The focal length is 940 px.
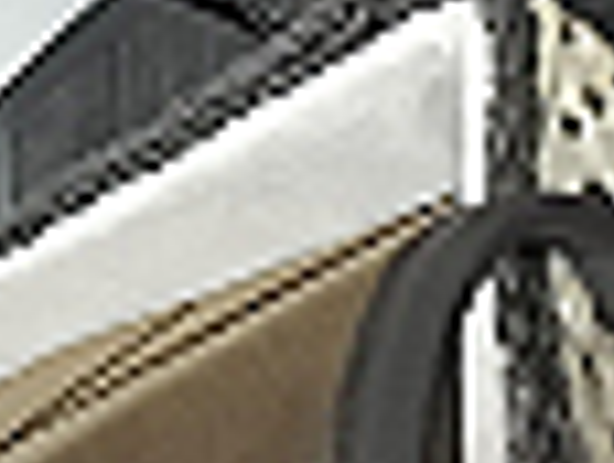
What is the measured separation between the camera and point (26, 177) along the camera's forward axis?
6.457 feet

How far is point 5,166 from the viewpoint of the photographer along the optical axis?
6.788ft

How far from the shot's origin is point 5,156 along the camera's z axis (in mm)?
2086

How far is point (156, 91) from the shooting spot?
1685 millimetres
